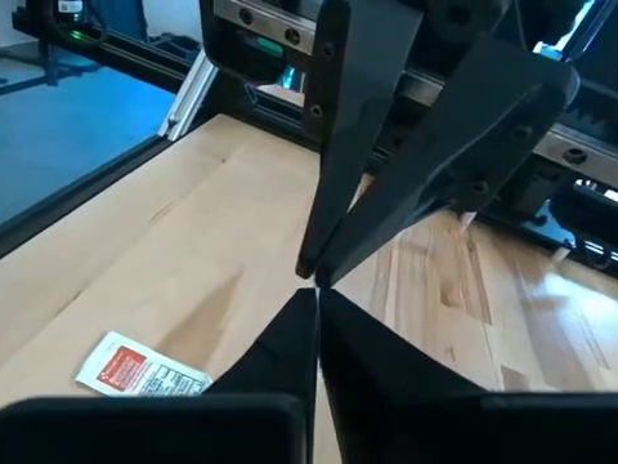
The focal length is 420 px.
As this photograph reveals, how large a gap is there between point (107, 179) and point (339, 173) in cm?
26.6

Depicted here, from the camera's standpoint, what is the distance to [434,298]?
341 mm

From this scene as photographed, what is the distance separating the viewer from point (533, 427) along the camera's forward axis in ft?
0.121

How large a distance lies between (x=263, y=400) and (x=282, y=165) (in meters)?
0.411

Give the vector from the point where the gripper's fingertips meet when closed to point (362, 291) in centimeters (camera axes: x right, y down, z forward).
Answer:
(3.6, 2.6, 20.6)

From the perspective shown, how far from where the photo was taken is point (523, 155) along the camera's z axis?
12.8cm

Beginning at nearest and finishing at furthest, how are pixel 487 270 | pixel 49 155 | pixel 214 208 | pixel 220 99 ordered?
pixel 214 208 < pixel 487 270 < pixel 220 99 < pixel 49 155

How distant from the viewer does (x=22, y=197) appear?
4.585ft

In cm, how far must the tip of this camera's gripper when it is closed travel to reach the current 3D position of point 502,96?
7.3

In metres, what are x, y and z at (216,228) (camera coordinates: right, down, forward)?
(-0.071, -0.002, 0.315)

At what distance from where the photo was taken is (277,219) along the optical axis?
1.157ft

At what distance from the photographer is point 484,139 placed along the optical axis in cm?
13.0

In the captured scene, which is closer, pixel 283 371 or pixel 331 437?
pixel 283 371

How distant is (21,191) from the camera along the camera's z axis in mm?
1424

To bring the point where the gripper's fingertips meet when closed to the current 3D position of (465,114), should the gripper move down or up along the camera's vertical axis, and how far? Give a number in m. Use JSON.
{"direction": "up", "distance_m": 0.051}

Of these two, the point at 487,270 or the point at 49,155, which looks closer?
the point at 487,270

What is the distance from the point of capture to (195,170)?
370 mm

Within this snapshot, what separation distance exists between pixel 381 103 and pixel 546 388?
274mm

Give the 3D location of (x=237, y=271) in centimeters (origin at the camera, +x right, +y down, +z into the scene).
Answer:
(-5.0, 2.7, 28.6)

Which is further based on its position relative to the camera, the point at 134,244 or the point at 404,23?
the point at 134,244

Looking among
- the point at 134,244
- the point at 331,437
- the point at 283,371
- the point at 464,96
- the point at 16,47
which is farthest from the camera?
the point at 16,47

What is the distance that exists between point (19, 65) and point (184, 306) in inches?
105.60

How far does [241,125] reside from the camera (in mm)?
484

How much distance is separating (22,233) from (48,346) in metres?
0.087

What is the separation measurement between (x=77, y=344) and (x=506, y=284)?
14.03 inches

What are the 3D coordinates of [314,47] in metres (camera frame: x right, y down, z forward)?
(0.002, -0.061, 0.138)

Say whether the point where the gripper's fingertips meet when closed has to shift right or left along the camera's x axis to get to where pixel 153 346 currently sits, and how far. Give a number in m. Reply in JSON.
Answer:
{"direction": "left", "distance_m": 0.087}
